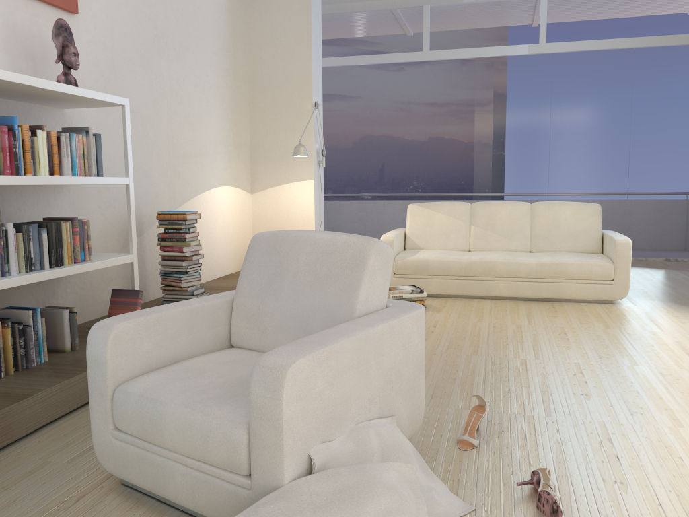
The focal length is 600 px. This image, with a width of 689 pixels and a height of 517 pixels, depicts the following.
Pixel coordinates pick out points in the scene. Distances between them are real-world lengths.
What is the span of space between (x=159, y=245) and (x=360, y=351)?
286 centimetres

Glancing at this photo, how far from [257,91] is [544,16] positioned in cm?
412

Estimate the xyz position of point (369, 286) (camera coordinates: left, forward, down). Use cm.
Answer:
(-9, 217, 10)

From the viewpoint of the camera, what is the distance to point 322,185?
6.54 m

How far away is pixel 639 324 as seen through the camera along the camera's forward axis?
14.4 ft

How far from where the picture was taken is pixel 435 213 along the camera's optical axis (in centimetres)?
603

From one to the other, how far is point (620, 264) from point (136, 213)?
12.9ft

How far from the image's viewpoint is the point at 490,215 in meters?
5.88

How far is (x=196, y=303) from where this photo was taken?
237cm

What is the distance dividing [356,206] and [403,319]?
26.0ft

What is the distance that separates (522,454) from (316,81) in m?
4.83

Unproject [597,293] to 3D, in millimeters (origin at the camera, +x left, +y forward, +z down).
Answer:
(-2170, 5125, 303)

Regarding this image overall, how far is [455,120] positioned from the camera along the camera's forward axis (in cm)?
1447

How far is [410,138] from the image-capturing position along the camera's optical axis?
45.8 ft

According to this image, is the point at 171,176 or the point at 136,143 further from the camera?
the point at 171,176

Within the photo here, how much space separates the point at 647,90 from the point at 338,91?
6.91 m

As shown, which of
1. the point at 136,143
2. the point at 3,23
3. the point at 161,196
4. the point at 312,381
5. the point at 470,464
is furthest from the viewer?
the point at 161,196

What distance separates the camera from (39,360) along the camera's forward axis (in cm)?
298

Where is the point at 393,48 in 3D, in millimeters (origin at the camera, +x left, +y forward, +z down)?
(-1162, 14016, -4939)

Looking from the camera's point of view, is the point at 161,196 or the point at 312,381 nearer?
the point at 312,381

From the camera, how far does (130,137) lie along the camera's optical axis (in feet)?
11.7

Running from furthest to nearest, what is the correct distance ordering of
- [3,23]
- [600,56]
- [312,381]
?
[600,56] > [3,23] > [312,381]

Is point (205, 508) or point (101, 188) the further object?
point (101, 188)
